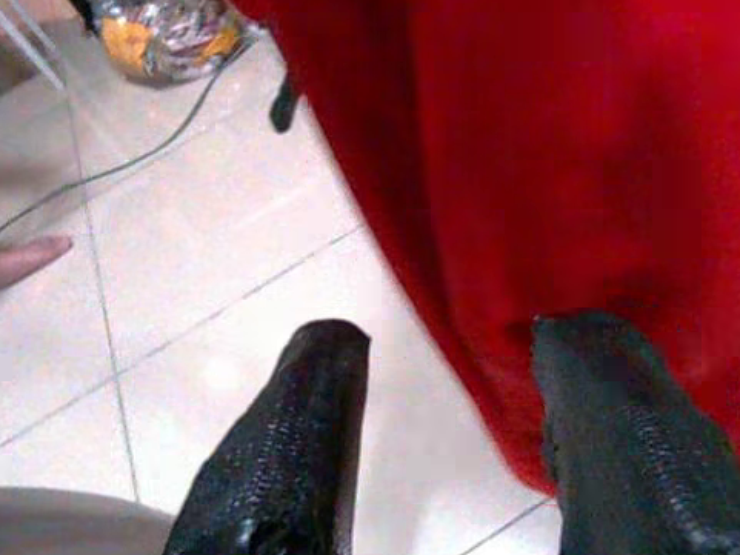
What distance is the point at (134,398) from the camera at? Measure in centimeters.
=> 95.4 centimeters
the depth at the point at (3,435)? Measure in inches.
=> 39.8 inches
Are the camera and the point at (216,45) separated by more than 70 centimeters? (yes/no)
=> yes
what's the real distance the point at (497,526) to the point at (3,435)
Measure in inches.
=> 31.6 inches
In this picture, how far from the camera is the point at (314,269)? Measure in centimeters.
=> 96.2 centimeters
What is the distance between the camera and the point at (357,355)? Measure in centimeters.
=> 9.1 centimeters
